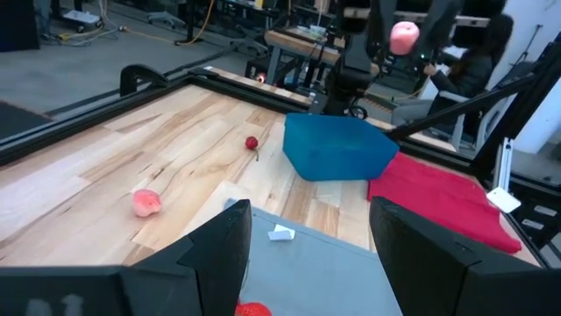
Measure how far the fruit sits above or below the gripper's centerline in the wrist view. Answer in inches. Roughly is fine. Use signs: + is up.
3
if the hand moves 21 in straight ahead, does it still fall short of the fruit
no
How far should you strafe to line up with the fruit? Answer in inches. Roughly is fine. Use signs: + is right.
5
